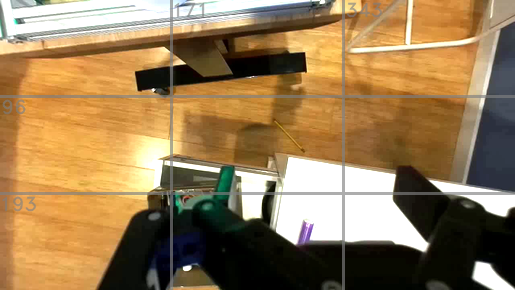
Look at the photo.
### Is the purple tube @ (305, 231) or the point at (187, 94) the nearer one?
the purple tube @ (305, 231)

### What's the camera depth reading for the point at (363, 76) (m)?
1.24 metres

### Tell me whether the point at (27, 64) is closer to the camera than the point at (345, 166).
no

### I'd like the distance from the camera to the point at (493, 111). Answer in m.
1.13 metres

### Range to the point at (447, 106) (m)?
1.25 metres

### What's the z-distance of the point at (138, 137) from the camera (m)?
1.28 metres

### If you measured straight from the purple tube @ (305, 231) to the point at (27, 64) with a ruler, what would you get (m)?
1.40 metres

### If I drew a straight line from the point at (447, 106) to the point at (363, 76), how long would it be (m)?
0.38 metres

